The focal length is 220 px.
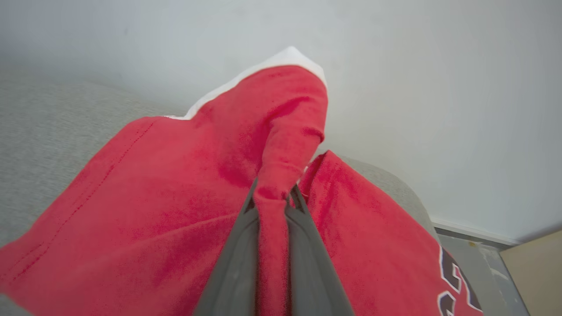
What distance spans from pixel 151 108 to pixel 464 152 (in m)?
0.62

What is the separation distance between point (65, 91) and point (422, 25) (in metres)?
0.46

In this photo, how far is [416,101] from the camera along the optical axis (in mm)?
394

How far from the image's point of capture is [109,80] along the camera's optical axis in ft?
1.28

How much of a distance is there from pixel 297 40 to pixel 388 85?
17.8 centimetres

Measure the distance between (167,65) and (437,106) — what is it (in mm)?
493

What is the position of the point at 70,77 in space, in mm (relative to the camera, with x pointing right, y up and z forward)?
(-391, 148, 387)

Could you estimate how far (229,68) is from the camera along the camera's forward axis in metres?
0.37

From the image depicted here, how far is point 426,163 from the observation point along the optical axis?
0.52 metres

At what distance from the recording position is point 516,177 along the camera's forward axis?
1.735 feet

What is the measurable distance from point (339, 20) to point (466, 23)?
184mm

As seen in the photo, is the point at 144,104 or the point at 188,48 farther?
the point at 188,48

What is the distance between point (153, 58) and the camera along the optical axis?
357mm

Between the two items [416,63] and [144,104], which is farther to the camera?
[416,63]

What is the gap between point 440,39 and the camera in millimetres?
316

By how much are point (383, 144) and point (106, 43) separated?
21.68 inches

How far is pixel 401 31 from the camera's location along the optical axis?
0.31 metres

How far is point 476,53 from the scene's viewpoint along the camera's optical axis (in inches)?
12.87

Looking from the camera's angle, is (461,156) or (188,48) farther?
(461,156)

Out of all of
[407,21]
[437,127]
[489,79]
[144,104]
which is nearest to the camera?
[144,104]

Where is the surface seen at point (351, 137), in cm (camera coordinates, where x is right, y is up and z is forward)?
(15.5, 4.0, 46.6)

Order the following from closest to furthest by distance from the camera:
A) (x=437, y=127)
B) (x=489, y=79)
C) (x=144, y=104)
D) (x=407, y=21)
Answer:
(x=144, y=104) < (x=407, y=21) < (x=489, y=79) < (x=437, y=127)

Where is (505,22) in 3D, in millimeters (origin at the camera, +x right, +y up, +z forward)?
(327, 194, 292)
